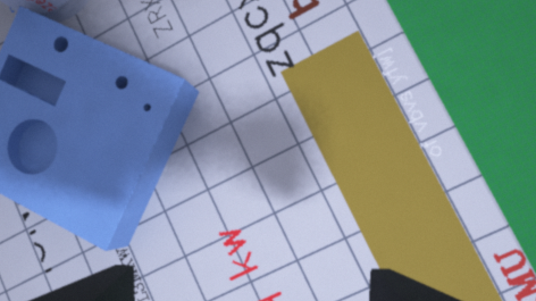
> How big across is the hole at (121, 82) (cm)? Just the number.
0.8
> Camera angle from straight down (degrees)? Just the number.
10
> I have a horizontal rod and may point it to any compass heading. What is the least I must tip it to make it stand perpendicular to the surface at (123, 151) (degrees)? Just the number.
90
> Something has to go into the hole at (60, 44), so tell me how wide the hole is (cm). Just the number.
0.9
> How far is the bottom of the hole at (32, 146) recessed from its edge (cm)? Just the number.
1.0
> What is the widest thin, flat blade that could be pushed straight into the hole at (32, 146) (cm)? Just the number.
3.3
